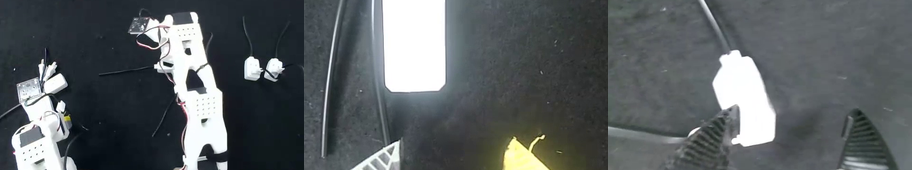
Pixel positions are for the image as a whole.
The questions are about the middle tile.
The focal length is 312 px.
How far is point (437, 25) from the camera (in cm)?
10.7
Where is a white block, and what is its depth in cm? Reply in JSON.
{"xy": [414, 19], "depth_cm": 10.6}
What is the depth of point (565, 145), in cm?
14.0
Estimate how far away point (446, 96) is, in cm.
13.8
